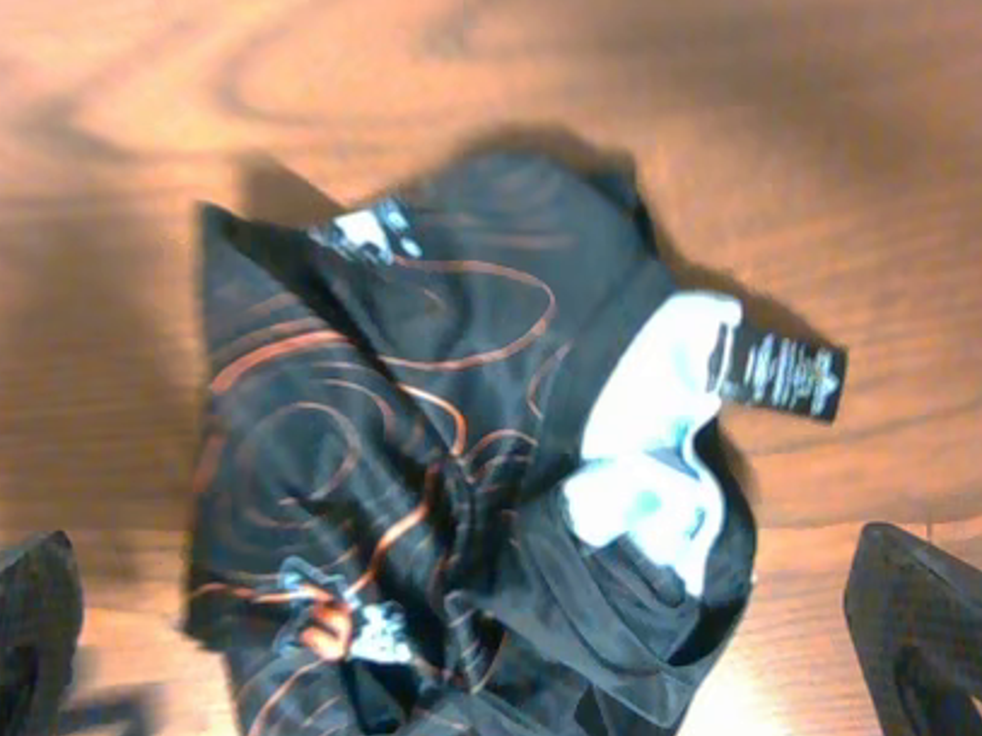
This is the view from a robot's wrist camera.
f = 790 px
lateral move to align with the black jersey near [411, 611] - 17 millimetres left
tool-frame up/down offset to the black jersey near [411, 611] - 152 millimetres down
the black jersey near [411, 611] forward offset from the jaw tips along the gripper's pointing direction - 144 millimetres
